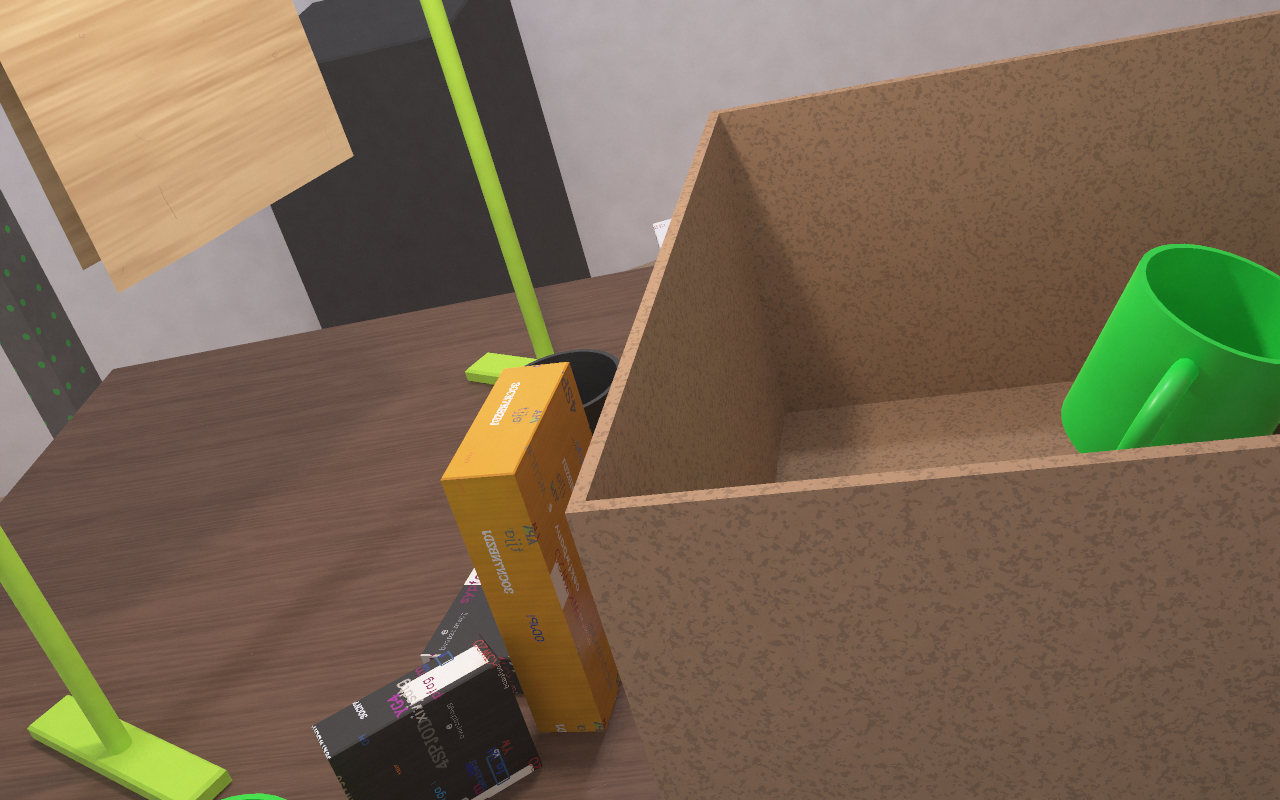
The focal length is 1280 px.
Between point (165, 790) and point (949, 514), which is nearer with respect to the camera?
point (949, 514)

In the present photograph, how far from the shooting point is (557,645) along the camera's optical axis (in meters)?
0.638

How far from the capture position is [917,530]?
426 mm

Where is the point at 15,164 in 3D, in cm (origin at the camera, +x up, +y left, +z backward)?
(51.6, 136.7, -280.9)

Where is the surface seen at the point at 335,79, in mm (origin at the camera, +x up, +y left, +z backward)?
(539, 512, -2157)

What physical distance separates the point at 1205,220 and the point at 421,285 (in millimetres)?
1757

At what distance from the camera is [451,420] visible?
0.992 m

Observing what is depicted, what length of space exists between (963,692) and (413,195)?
192.5 cm

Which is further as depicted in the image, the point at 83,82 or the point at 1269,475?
the point at 83,82

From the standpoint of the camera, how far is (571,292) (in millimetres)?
1140

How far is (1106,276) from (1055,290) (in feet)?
0.101

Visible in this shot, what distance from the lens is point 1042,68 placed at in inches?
28.54

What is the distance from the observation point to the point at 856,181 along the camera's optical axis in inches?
30.72

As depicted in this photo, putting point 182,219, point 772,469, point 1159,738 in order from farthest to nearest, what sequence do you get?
point 772,469
point 182,219
point 1159,738

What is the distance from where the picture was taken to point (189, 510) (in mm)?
972

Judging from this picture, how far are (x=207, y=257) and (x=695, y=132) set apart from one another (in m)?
1.229

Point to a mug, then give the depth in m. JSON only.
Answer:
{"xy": [1182, 356], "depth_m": 0.510}

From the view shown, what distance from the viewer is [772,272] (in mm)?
823
